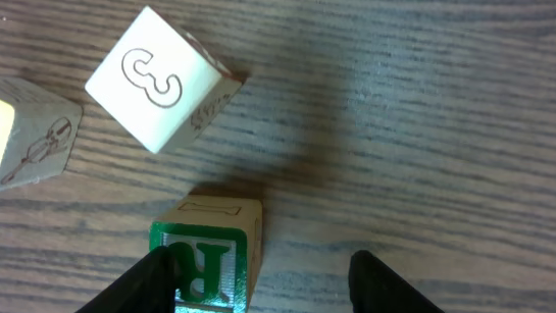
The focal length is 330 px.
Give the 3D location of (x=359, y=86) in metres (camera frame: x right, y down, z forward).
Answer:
(0.028, -0.025, 0.115)

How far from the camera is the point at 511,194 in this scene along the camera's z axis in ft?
0.38

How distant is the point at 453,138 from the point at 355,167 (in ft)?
0.11

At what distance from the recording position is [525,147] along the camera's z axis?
0.11 metres

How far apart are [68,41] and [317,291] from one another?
5.28 inches

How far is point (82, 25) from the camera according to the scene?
0.395ft

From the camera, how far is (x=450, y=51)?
111 millimetres

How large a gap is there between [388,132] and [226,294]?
75 mm

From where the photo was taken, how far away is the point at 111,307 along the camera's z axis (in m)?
0.06

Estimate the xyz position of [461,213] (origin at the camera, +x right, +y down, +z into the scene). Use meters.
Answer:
(0.065, 0.020, 0.119)

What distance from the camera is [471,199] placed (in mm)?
118

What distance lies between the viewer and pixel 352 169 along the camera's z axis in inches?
4.72

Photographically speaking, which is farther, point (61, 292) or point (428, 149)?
point (61, 292)

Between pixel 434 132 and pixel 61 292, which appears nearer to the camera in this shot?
pixel 434 132

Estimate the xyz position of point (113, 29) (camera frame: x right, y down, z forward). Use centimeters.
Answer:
(-6.1, -4.8, 12.0)

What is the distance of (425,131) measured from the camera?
11.6 centimetres

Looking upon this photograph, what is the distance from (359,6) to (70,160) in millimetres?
123

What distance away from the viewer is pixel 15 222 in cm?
13.5

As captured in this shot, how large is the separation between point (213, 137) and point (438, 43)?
0.09 m

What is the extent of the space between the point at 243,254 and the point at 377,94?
70 mm
